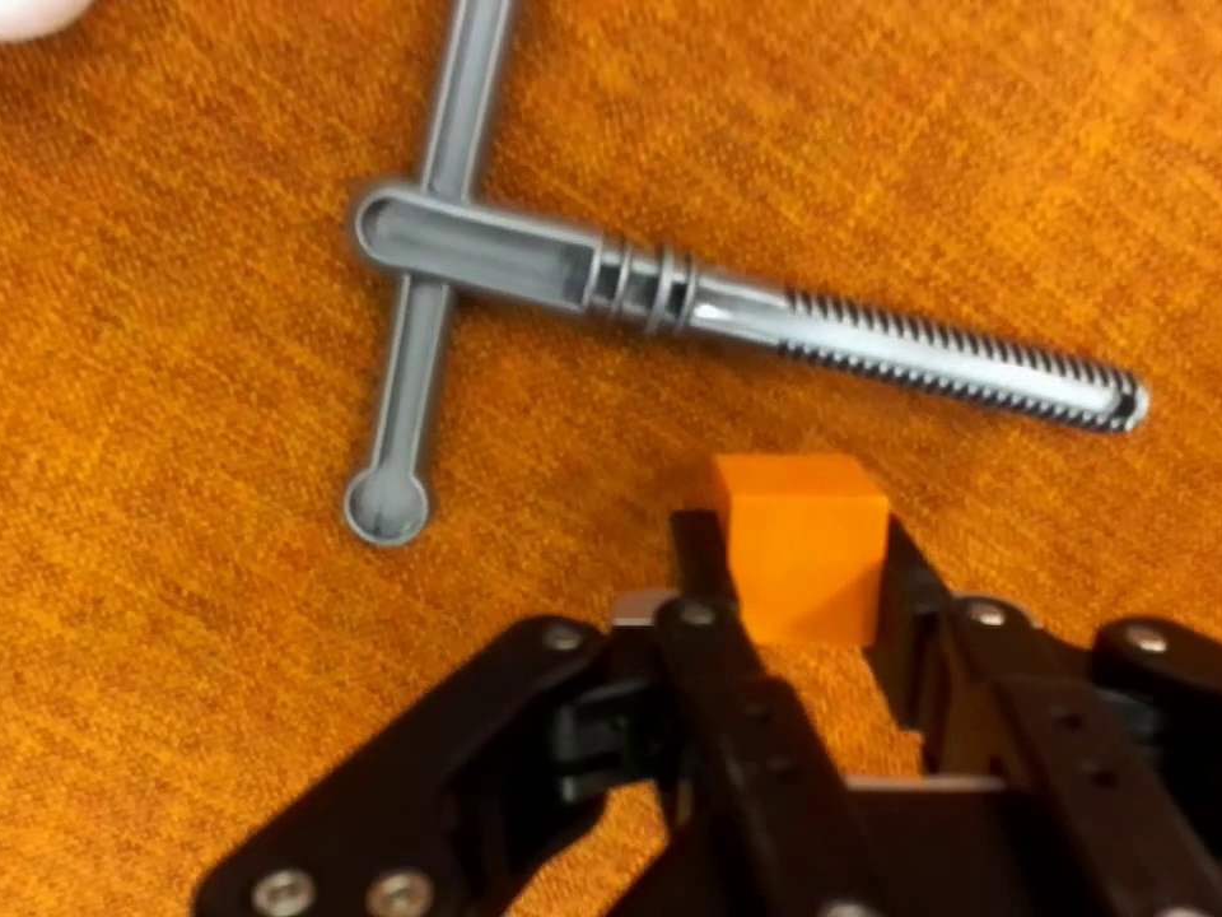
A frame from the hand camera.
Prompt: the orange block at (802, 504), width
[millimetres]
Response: About 26 mm.

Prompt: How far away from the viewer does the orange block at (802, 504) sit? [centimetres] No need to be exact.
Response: About 15 cm.

